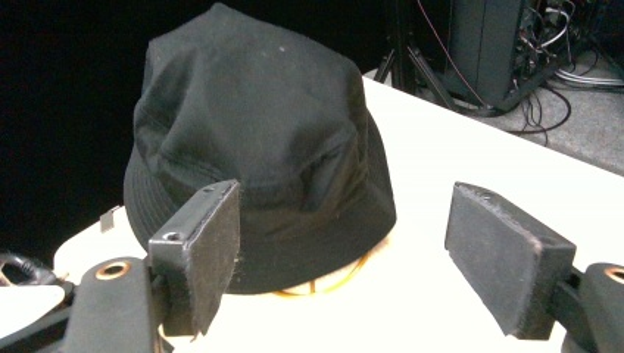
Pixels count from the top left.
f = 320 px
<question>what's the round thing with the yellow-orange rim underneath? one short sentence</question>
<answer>It's under the bucket hat.</answer>
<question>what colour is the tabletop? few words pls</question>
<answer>white</answer>
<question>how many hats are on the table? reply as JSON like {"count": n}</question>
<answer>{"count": 1}</answer>
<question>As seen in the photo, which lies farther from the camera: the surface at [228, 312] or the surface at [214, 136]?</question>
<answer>the surface at [228, 312]</answer>
